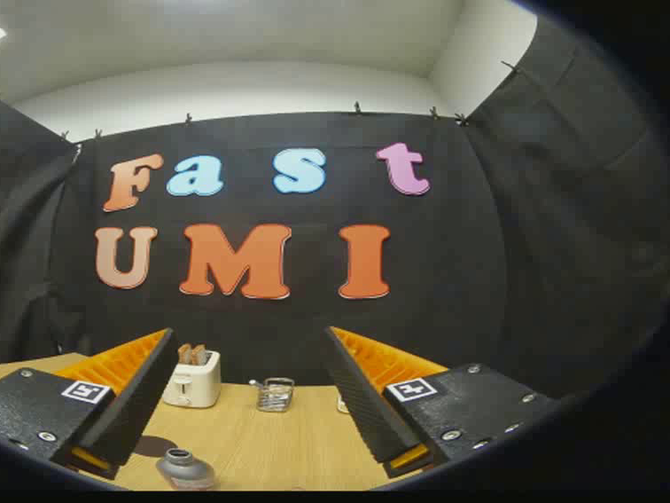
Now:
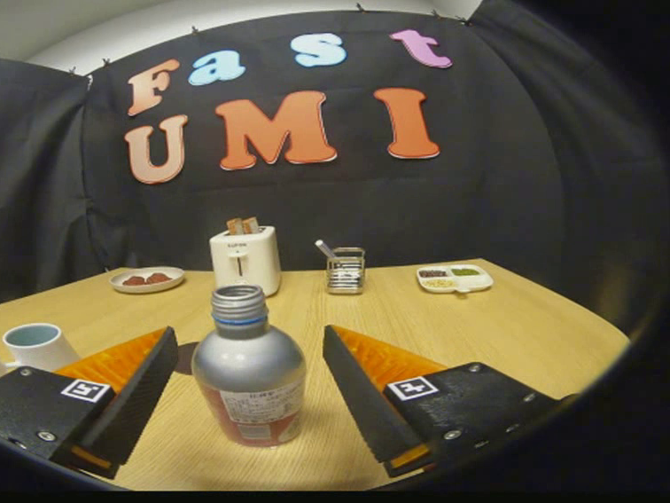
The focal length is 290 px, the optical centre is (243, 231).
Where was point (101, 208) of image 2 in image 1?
[62, 292]
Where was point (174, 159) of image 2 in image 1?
[137, 269]
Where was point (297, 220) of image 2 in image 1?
[243, 345]
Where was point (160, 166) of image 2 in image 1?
[124, 273]
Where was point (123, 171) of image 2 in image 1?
[89, 267]
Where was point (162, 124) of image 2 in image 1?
[133, 231]
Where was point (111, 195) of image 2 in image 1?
[73, 283]
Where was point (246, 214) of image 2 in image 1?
[196, 341]
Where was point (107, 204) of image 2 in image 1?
[68, 291]
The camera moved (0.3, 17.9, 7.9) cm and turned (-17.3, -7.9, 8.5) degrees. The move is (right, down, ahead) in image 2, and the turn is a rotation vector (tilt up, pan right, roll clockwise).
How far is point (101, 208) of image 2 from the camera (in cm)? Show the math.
Match in image 1: (62, 292)
Lens distortion: too large to triangulate
Estimated depth ≈ 114.5 cm
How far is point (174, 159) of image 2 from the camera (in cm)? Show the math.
Match in image 1: (137, 269)
Lens distortion: too large to triangulate
Estimated depth ≈ 102.4 cm
